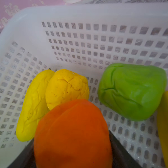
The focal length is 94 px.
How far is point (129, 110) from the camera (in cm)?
10.8
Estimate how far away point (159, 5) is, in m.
0.086
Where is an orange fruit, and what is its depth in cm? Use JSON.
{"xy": [73, 128], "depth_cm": 7.1}
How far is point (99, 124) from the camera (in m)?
0.079
